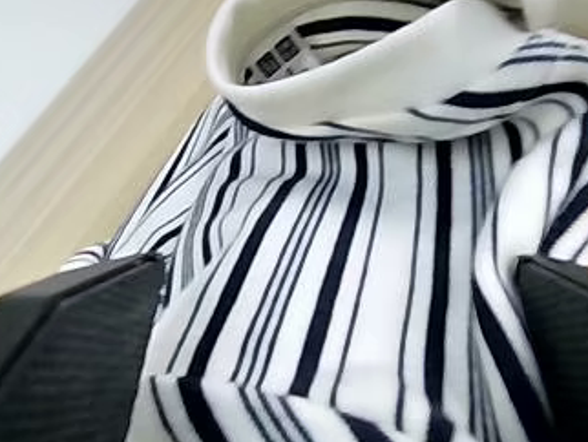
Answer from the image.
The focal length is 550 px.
the camera and the point at <205, 139> less than 11 cm apart? Answer yes or no.
no
Need depth of the point at <413, 358> from the camera.
I'd say 10.0 cm.
Depth estimate for the point at <515, 353>, please.
The camera is 8.5 cm from the point at <515, 353>.
